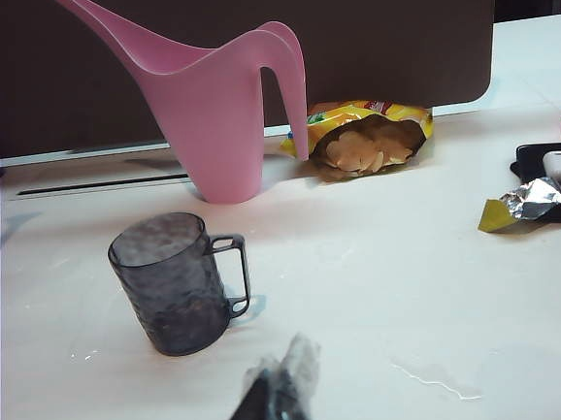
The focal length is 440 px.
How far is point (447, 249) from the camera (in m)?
0.45
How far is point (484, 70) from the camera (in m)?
0.69
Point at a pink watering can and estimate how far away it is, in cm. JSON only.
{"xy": [204, 96], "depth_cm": 50.3}
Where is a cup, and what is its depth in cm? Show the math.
Location: (149, 249)
Opposite edges: (159, 215), (219, 336)
Apparent size = √((219 - 159)² + (336 - 215)²) = 135 px
Physical size ≈ 11.9 cm
Distance from the camera = focal length · physical size / apparent size = 440 · 11.9 / 135 = 38.8 cm
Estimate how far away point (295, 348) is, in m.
0.36
